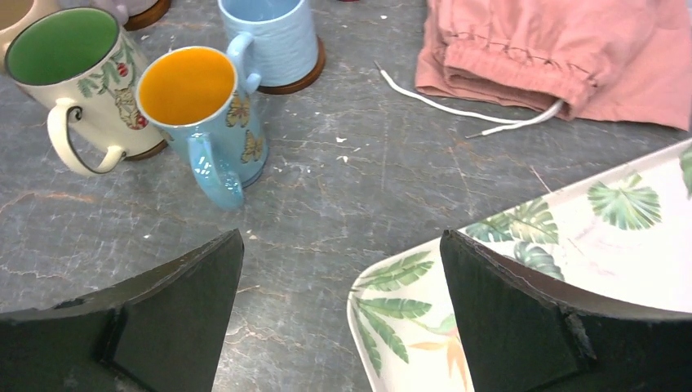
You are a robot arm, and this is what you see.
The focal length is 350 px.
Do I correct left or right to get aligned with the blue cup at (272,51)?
Left

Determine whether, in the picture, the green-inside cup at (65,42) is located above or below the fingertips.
Above

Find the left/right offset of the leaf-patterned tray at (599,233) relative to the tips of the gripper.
Right by 0.250 metres

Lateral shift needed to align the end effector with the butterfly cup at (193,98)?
Left by 0.144 metres

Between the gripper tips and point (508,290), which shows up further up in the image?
The gripper tips

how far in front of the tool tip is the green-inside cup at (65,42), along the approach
0.259 metres

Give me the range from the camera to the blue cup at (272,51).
0.367 metres

